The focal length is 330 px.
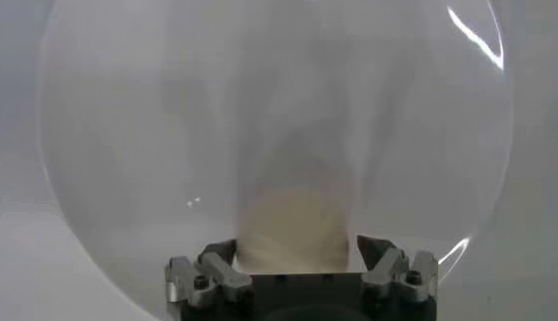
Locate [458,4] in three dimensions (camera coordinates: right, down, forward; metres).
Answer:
(0.128, -0.111, 0.232)

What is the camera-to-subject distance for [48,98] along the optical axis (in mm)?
202

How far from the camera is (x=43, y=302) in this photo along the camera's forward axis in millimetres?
228

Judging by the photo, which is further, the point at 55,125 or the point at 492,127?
the point at 492,127

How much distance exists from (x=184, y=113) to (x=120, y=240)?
3.79 inches

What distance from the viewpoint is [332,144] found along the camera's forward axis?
0.799ft

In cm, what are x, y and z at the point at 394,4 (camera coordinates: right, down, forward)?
(8.3, -11.2, 23.5)

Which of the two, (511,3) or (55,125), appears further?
(511,3)

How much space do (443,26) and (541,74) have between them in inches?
3.99

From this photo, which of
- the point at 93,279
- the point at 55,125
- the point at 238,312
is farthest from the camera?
the point at 93,279

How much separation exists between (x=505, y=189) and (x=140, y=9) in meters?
0.305

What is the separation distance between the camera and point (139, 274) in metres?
0.224

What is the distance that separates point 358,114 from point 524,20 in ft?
0.515

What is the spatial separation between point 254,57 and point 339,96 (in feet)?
0.220

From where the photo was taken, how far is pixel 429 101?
24.5 cm

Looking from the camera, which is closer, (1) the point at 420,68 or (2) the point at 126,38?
(2) the point at 126,38

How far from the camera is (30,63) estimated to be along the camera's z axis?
220mm

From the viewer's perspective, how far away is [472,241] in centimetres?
25.6

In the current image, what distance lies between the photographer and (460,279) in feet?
0.836

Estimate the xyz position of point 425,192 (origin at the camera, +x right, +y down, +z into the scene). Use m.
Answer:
(0.116, 0.025, 0.251)

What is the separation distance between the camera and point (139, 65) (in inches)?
8.68

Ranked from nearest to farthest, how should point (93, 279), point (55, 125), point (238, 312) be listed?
point (238, 312)
point (55, 125)
point (93, 279)

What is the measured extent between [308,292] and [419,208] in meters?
0.145
